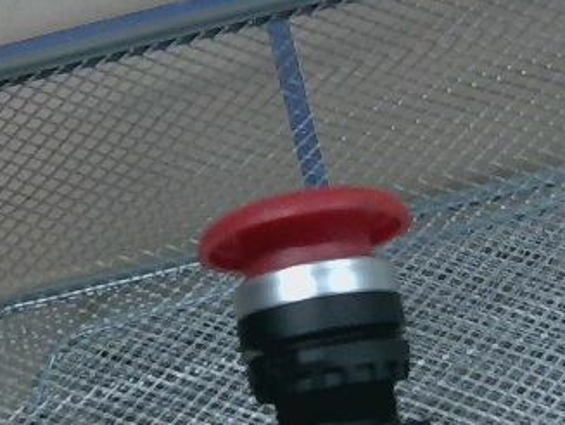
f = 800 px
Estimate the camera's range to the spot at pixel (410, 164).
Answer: 34.8 cm.
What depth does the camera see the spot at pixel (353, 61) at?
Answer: 35.3 cm.
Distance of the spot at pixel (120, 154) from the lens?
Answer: 35.6 cm.
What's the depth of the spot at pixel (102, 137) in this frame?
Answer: 35.7 cm.
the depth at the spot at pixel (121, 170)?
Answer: 35.6 cm.
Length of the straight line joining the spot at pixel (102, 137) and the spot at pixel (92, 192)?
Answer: 2.5 cm.
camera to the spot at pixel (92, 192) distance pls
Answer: 35.6 cm.
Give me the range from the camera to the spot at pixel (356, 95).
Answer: 35.2 cm.
